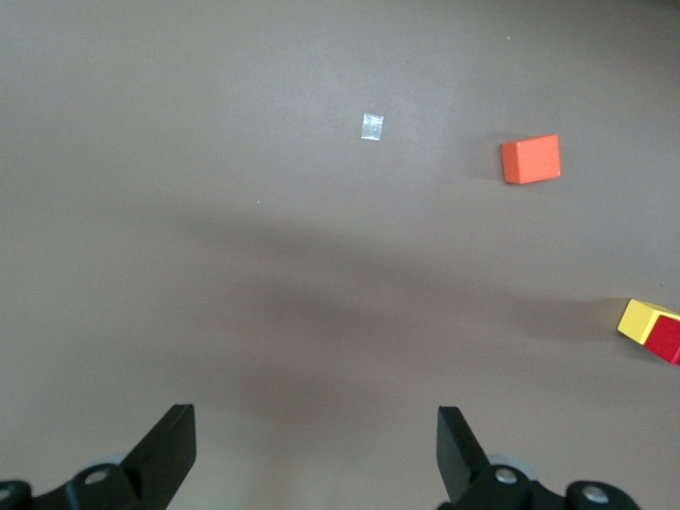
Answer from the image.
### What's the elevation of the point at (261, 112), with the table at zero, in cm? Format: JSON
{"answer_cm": 0.0}

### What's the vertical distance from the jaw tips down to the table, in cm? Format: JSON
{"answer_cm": 39.3}

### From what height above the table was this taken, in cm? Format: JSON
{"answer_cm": 53.9}

